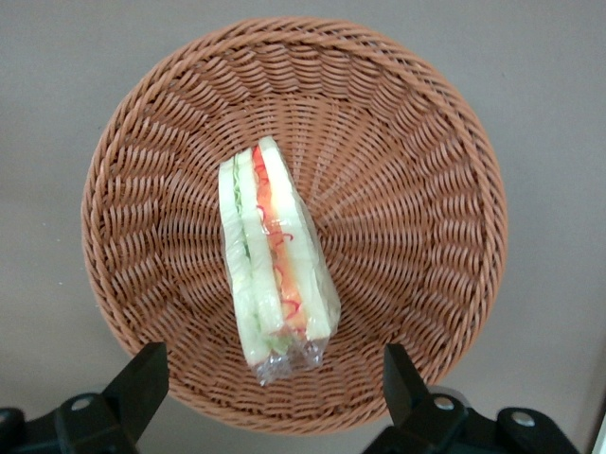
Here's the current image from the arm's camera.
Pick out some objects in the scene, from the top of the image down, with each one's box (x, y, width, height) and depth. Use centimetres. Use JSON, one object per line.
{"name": "brown wicker basket", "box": [82, 17, 425, 417], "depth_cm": 28.0}
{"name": "wrapped sandwich", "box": [219, 137, 121, 248], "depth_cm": 19.1}

